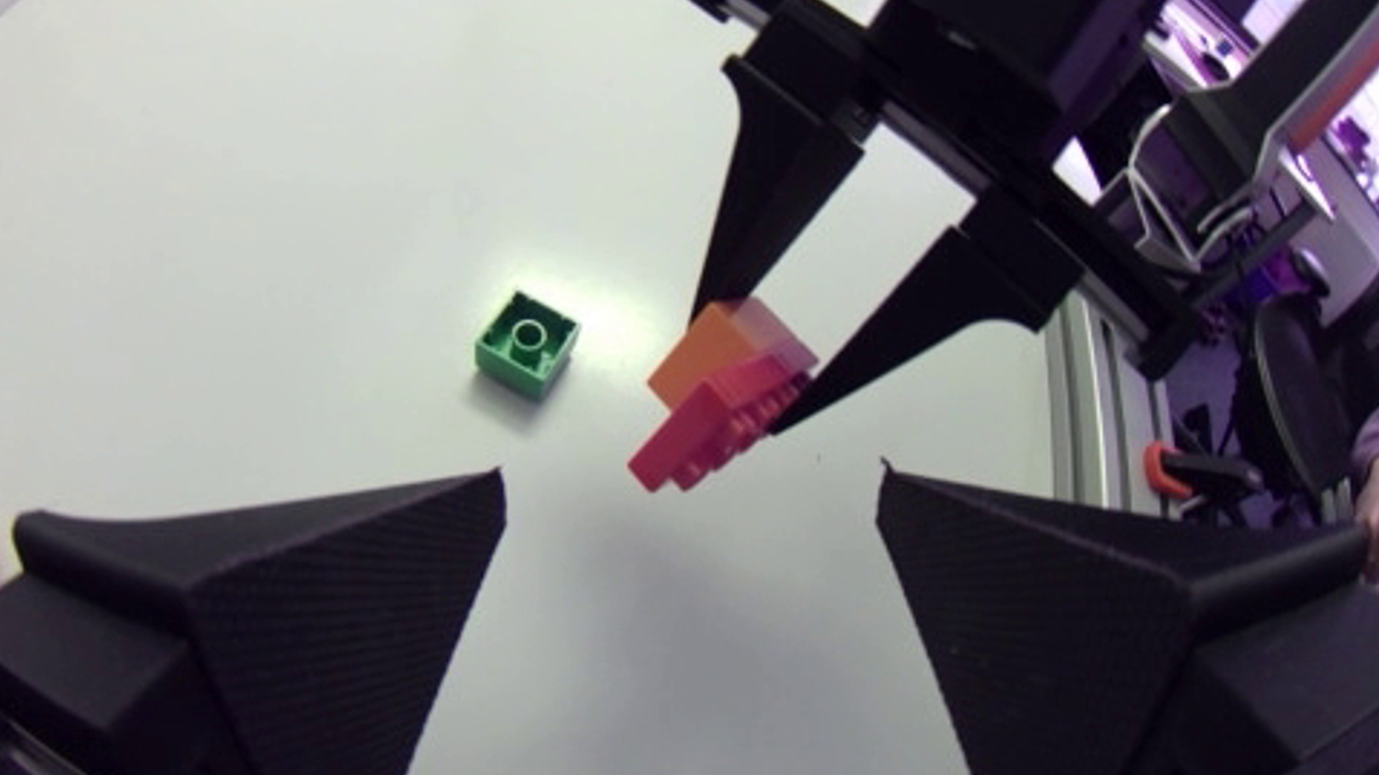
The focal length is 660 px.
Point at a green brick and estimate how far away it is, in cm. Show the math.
Location: (522, 350)
Edges: (504, 381), (549, 307)
Size in the image = sqrt((549 - 504)**2 + (381 - 307)**2) = 87 px
Actual size ~ 3.6 cm
Distance = focal length * actual size / size in the image = 660 * 3.6 / 87 = 27.3 cm
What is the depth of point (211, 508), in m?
0.195
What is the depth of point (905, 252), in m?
0.378
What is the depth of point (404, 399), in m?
0.246
